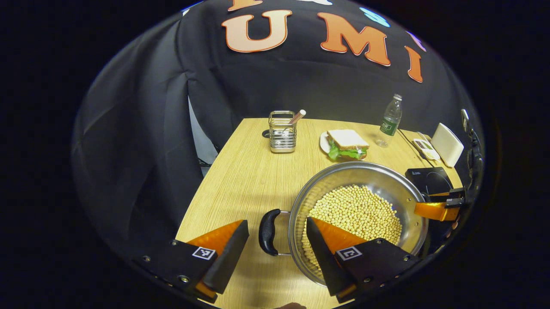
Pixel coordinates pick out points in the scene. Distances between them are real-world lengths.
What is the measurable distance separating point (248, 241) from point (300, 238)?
93mm

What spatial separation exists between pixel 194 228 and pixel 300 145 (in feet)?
1.22

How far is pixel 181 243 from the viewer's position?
0.06 m

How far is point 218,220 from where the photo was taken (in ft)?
0.73

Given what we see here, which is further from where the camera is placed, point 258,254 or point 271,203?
point 271,203

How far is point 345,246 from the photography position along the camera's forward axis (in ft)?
0.23

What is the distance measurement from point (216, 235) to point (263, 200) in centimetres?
17.3

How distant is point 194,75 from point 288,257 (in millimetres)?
839

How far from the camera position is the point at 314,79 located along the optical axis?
50.6 centimetres

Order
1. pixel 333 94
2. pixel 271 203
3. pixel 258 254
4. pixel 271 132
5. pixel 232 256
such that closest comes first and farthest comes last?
1. pixel 232 256
2. pixel 258 254
3. pixel 271 203
4. pixel 271 132
5. pixel 333 94

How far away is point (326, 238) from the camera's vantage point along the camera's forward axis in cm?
9.0

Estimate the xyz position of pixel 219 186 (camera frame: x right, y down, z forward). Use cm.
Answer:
(-12.6, 7.8, 28.9)

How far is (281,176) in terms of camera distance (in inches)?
12.40

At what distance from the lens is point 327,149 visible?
0.38m

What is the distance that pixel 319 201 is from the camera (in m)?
0.24

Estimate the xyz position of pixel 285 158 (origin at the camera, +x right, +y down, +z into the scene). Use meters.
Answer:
(0.031, 0.005, 0.365)

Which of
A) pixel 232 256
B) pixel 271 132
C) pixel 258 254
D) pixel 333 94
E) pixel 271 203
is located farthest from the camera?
pixel 333 94

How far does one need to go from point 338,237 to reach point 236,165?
0.31 meters

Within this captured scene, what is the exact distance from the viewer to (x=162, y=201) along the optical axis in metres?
0.42

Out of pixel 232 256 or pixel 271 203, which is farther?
pixel 271 203

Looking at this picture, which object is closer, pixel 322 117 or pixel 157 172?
pixel 157 172

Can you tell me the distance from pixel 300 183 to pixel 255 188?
10.1cm

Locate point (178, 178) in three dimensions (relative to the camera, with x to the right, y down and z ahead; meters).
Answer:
(-0.449, 0.118, 0.520)
